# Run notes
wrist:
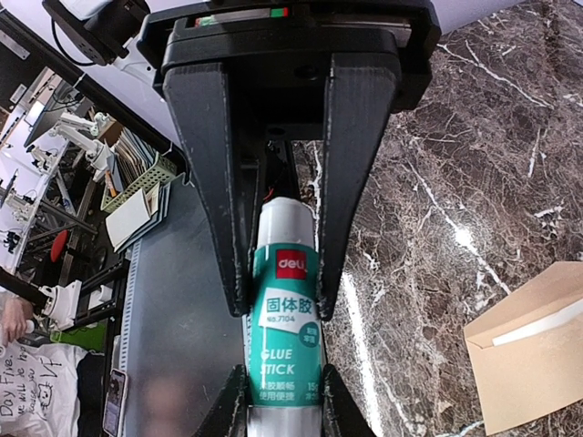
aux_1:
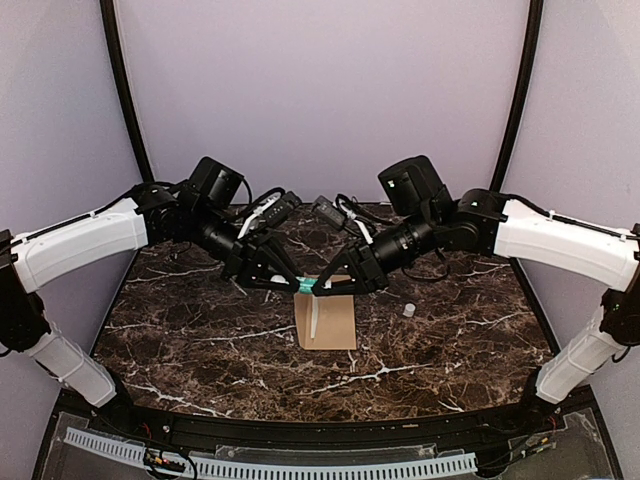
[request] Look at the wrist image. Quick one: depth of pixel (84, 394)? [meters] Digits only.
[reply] 0.660
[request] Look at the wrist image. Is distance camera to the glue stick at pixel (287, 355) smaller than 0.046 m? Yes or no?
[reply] No.
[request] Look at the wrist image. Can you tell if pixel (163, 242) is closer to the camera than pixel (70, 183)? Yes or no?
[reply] Yes.
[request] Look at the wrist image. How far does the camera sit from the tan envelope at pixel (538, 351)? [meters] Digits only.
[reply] 0.220
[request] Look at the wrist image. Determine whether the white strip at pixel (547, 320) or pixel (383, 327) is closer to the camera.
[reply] white strip at pixel (547, 320)
